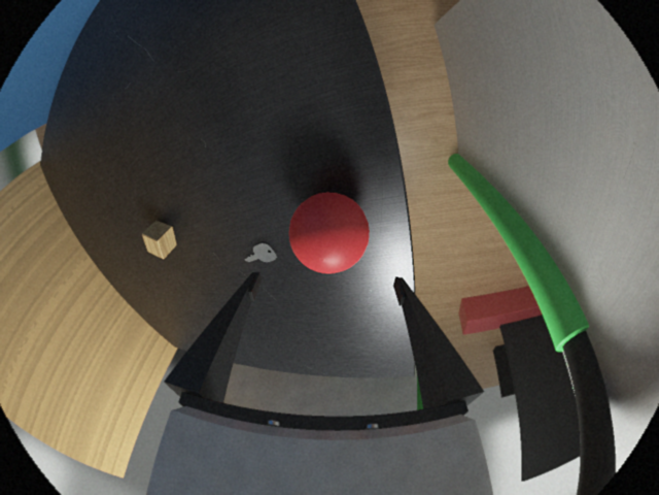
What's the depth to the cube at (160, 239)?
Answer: 8.2 inches
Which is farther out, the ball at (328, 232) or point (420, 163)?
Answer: point (420, 163)
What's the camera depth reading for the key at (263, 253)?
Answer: 8.7 inches
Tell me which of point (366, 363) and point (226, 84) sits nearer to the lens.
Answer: point (226, 84)
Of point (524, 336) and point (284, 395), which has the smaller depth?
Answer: point (284, 395)
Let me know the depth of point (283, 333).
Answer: 13.1 inches
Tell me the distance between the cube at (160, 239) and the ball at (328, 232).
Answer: 8.1 inches
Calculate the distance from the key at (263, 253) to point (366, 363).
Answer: 10.8 inches
